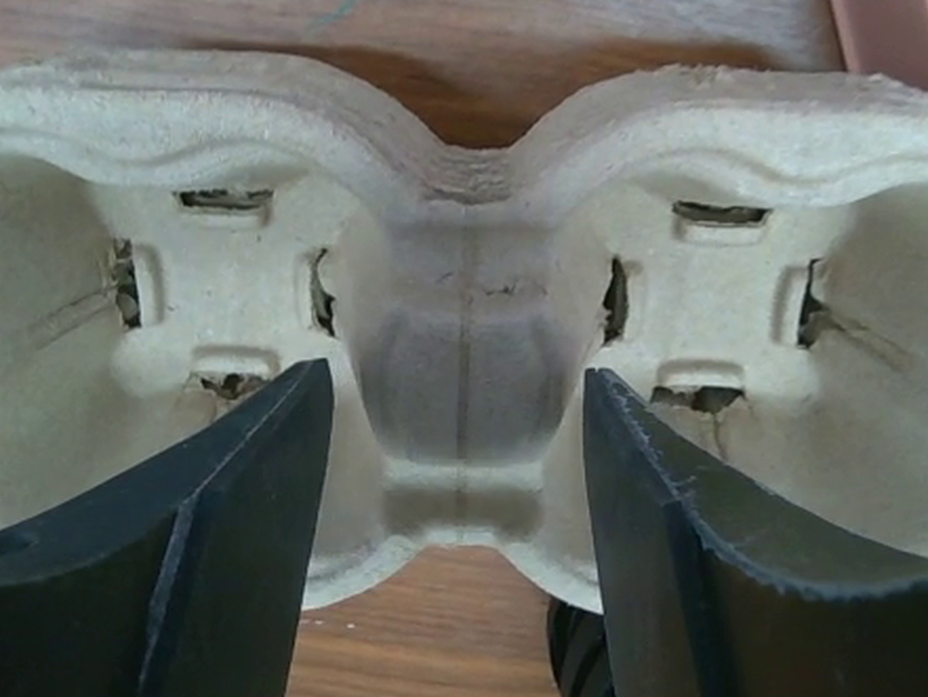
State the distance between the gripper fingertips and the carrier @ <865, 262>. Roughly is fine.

Around 88mm

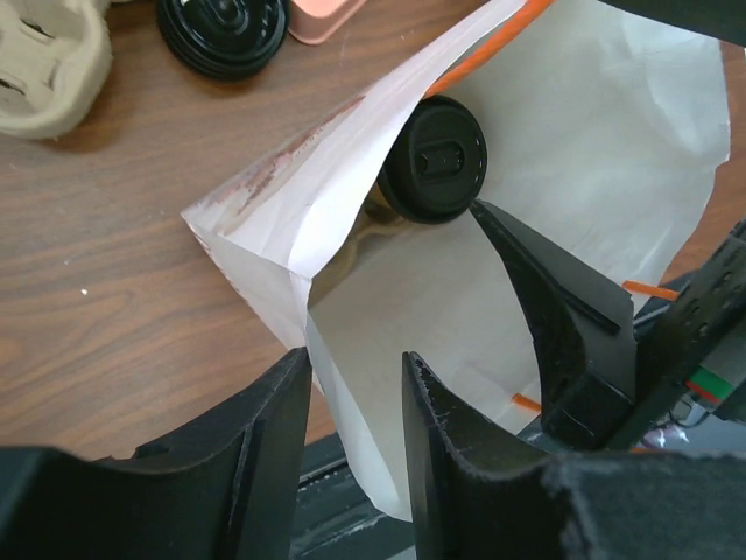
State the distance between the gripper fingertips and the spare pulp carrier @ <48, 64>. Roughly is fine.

Around 330mm

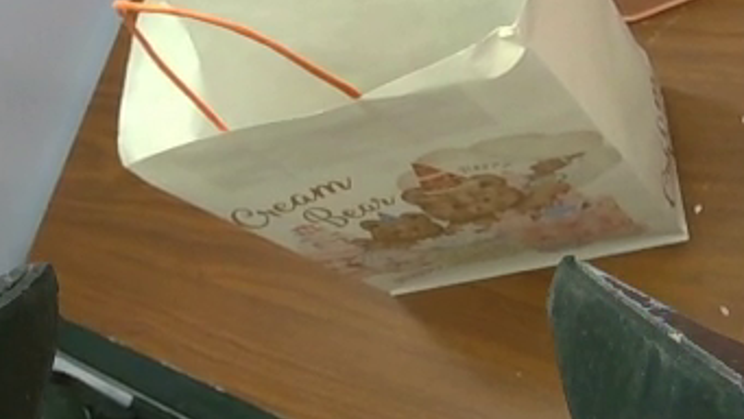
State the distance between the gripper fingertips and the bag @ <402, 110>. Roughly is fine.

Around 229mm

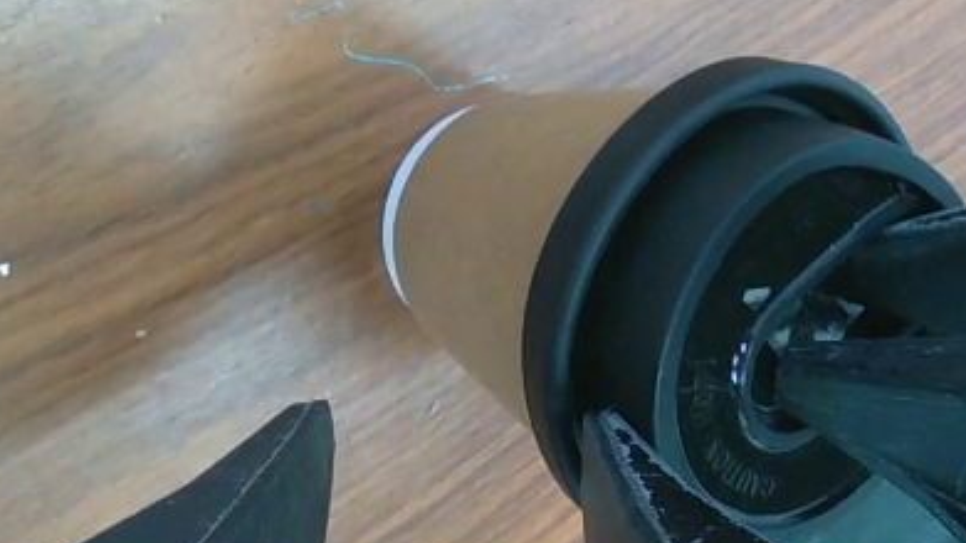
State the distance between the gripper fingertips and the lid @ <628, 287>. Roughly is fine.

Around 34mm

